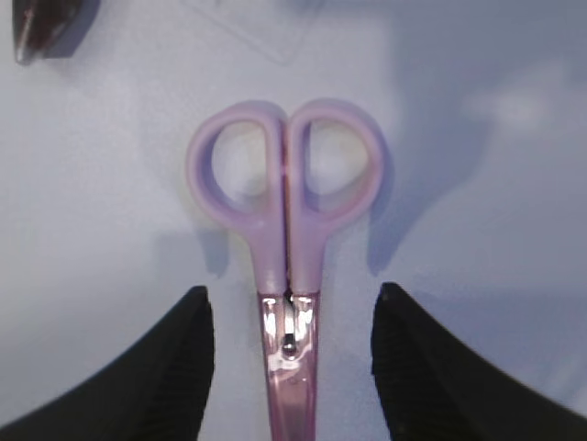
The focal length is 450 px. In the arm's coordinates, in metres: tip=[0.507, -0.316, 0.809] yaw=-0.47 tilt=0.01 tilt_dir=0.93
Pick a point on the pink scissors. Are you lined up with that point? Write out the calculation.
Pink scissors: pixel (286, 234)
Where the gripper would land: (290, 277)
Gap right in the picture ≈ -0.001 m
Gap up in the picture ≈ 0.012 m
Picture right, in the arm's axes = (cos(yaw), sin(yaw)) = (cos(-0.47), sin(-0.47)) = (0.892, -0.453)
Picture up, in the arm's axes = (-sin(yaw), cos(yaw)) = (0.453, 0.892)
Move = gap right × picture right + gap up × picture up = -0.001 × (0.892, -0.453) + 0.012 × (0.453, 0.892) = (0.005, 0.011) m
Goal = tip + move = (0.507, -0.316) + (0.005, 0.011) = (0.512, -0.305) m
Distance to move = √(0.005² + 0.011²) = 0.012 m
Lined up (within 0.02 m)? 0.012 < 0.02, so yes
